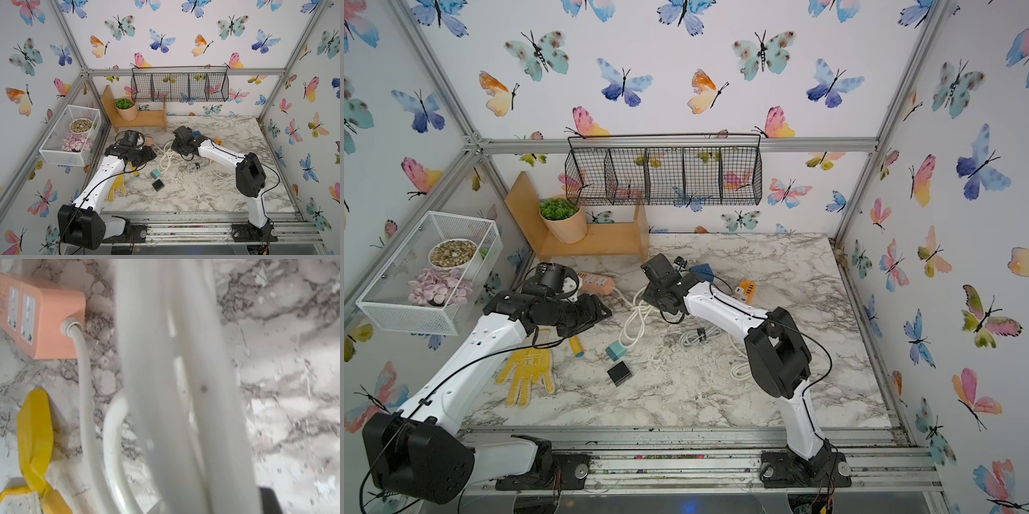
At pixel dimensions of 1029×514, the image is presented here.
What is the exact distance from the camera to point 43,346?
0.265 meters

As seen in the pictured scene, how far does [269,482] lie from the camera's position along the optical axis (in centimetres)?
22.1

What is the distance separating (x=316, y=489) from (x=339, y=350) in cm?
8.2

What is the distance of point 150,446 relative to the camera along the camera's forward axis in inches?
2.93

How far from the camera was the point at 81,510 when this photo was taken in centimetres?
36.6

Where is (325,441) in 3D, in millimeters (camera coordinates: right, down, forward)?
(95, 31, 192)

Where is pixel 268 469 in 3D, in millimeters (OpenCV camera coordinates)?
(67, 50, 220)

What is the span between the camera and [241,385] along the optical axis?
0.728 ft

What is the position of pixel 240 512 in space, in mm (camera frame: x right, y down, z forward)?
(15, 24, 71)

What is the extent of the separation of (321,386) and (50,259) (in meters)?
0.289

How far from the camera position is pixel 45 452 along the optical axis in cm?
34.8

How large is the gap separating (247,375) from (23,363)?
280 mm

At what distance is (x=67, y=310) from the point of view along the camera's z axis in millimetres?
270

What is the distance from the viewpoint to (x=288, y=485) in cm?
21.3

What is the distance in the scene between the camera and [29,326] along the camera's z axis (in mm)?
272

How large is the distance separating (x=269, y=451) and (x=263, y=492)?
138mm
